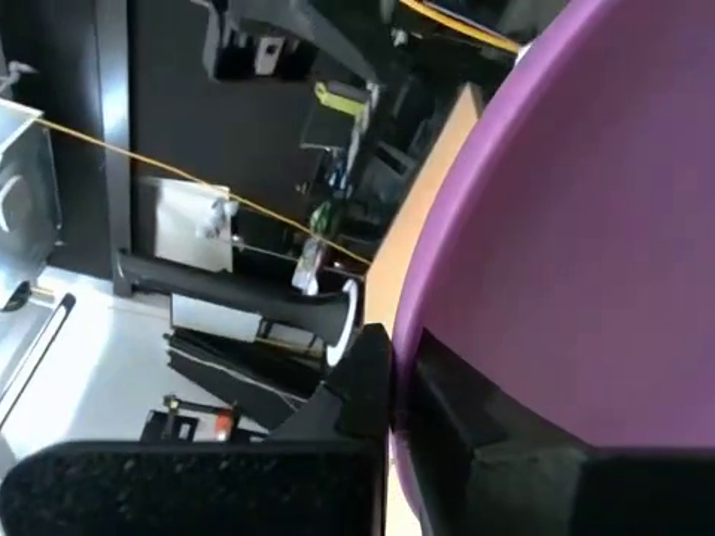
Checking: how far is the spot at pixel (99, 183) from my camera right now? -> 3.54 m
Need depth of the spot at pixel (706, 194) from the camera. -> 0.13 m
What's the camera depth reading for the spot at pixel (21, 154)? -> 2.85 m
